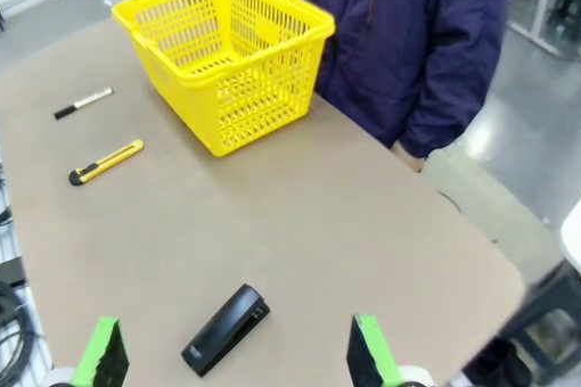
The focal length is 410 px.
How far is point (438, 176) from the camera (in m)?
1.723
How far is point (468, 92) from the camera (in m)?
0.646
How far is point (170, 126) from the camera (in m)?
0.743
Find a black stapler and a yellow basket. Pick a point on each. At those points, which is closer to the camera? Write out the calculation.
Black stapler: pixel (239, 314), depth ≈ 45.0 cm
Yellow basket: pixel (229, 49), depth ≈ 85.4 cm
Depths: 45.0 < 85.4
Answer: black stapler
